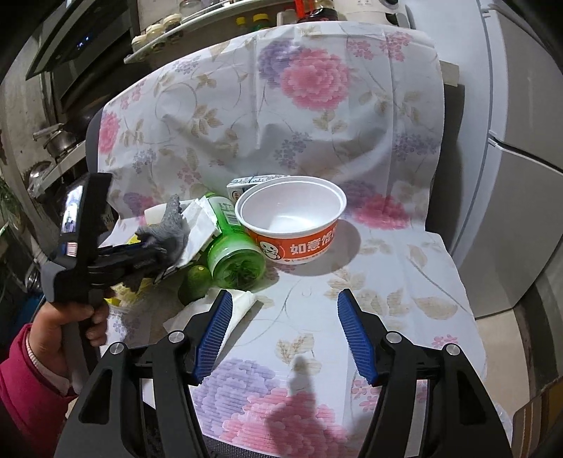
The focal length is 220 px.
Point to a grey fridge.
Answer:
(521, 176)

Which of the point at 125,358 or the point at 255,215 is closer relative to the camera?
the point at 125,358

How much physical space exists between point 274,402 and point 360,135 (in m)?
0.35

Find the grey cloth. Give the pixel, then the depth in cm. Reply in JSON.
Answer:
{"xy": [168, 229], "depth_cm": 26.5}

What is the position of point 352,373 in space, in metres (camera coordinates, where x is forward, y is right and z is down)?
(0.164, 0.063, 0.122)

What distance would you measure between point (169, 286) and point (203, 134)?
0.26m

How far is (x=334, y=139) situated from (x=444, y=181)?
0.34 metres

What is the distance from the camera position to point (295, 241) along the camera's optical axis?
24.3cm

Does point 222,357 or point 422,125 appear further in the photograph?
point 422,125

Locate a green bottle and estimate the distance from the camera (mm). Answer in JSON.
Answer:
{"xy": [232, 257], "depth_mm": 229}

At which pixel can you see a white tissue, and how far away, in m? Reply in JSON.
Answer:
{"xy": [239, 306], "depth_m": 0.229}

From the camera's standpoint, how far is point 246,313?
0.24m

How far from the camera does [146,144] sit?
0.34 metres

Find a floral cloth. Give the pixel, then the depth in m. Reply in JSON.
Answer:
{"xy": [387, 267], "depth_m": 0.255}

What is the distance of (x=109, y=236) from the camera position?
0.45 meters

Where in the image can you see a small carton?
[243, 185]

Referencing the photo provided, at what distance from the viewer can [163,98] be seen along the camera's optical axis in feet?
0.98

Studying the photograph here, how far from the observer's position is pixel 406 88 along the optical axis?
22.3cm

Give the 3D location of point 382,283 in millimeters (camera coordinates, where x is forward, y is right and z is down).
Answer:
(238, 119, 52)

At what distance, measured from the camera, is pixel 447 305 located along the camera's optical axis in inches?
7.33

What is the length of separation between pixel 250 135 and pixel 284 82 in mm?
106

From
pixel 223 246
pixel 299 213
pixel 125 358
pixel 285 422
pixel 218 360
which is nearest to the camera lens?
pixel 125 358

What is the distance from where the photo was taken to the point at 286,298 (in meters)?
0.25
